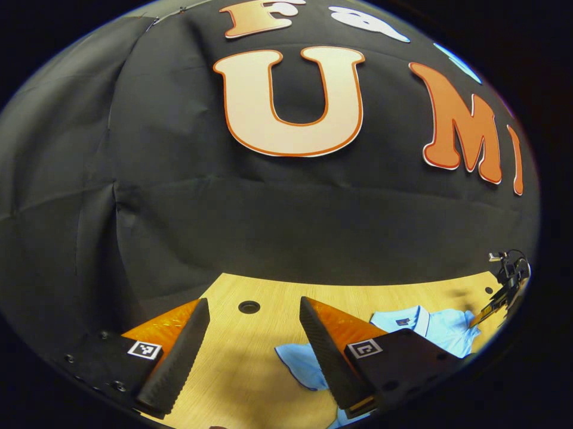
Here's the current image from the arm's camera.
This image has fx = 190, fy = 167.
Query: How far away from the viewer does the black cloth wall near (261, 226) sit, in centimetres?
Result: 46.2 cm
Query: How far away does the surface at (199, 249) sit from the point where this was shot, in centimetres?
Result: 50.8 cm
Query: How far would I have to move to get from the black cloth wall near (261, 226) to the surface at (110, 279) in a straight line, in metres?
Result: 0.489 m
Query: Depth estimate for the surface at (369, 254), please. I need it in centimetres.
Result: 44.4 cm
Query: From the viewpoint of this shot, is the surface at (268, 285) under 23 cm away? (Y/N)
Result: N
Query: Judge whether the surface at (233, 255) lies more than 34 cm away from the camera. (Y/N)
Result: Y
